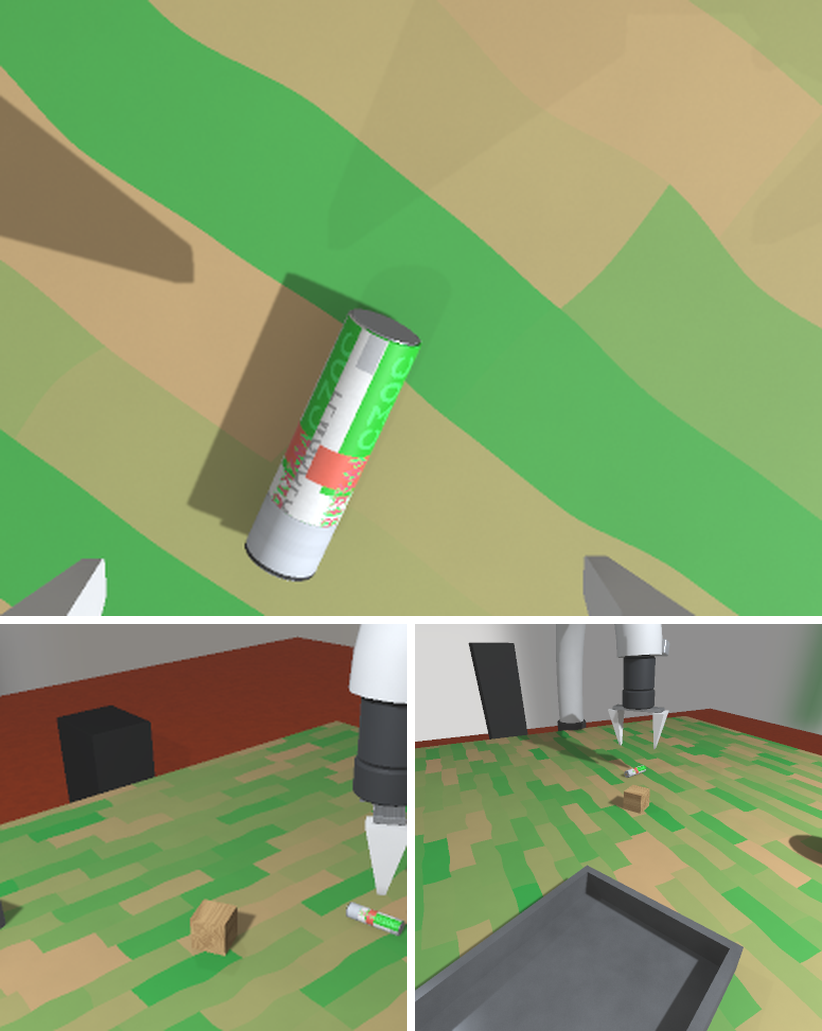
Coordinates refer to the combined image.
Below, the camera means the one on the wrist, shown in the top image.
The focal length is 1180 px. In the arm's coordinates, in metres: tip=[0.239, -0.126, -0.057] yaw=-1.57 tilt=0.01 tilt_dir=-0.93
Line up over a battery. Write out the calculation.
Battery: pixel (331, 444)
Spot straight below the gripper: (341, 451)
Error right in the picture ≈ -0.002 m
Error up in the picture ≈ 0.001 m
Picture right, in the arm's axes = (cos(yaw), sin(yaw)) = (cos(-1.57), sin(-1.57)) = (0.001, -1.000)
Picture up, in the arm's axes = (-sin(yaw), cos(yaw)) = (1.000, 0.001)
Move = error right × picture right + error up × picture up = -0.002 × (0.001, -1.000) + 0.001 × (1.000, 0.001) = (0.001, 0.002) m
Goal = tip + move = (0.239, -0.126) + (0.001, 0.002) = (0.240, -0.124) m
Distance to move = √(0.001² + 0.002²) = 0.002 m
Lined up already (within 0.02 m)? 0.002 < 0.02, so yes
